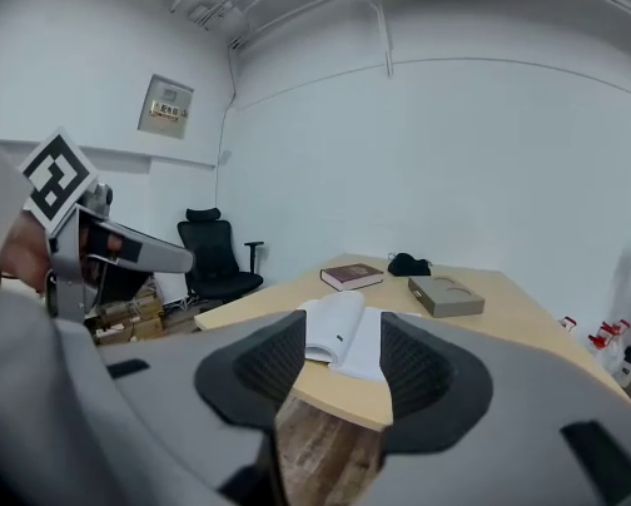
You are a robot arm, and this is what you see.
**Less than 60 cm between the lens and the open book at (343, 332)? (yes/no)**
yes

**Where along the depth axis is pixel (445, 231), counting from the camera? (in cm) Roughly is fine. Number only.**
93

**How far does pixel (269, 105) lie from the point of view of this shot? (in cm) Roughly is fine. Number only.**
144

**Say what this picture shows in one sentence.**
A gripper camera looks out over a light wooden table holding an open book, a closed dark red book, a grey box and a black item, with a black office chair nearby in a white-walled room.

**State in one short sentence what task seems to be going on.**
A gripper seems to be reaching towards an open book on a table, perhaps to handle it.

**Which object, pixel (364, 83) or pixel (204, 289), has more distance to the camera?**
pixel (204, 289)

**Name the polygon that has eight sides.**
An octagon

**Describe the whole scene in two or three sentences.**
In a room with plain white walls, a light wooden table holds an open book with white pages, a closed dark red book, a grey box and a small black item. A black office chair stands beyond the table on the left, near some cardboard boxes, and a metal panel is set in the wall above. The gripper's black-padded jaws fill the foreground, and a hand and another device with a black-and-white square marker are visible at the left edge.

